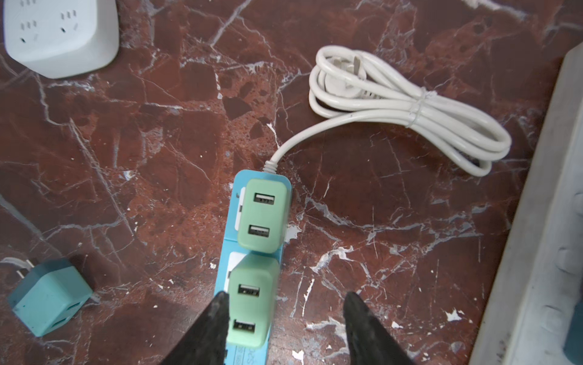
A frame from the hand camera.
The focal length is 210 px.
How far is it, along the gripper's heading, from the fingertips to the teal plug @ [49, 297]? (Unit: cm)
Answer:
5.7 cm.
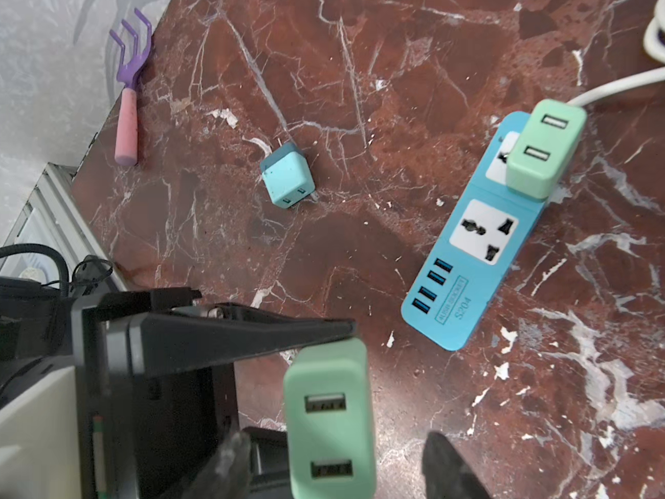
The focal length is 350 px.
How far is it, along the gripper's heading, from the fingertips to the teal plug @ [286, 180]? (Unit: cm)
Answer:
25.7 cm.
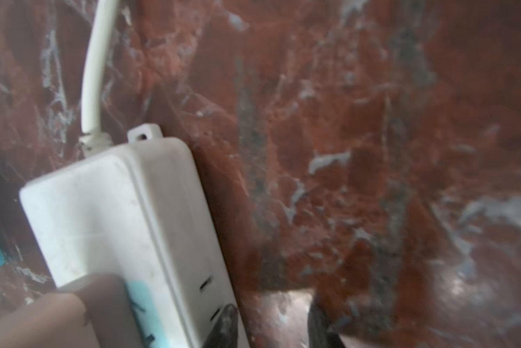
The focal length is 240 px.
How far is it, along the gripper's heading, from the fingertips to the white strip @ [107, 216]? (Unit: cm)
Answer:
0.8 cm.
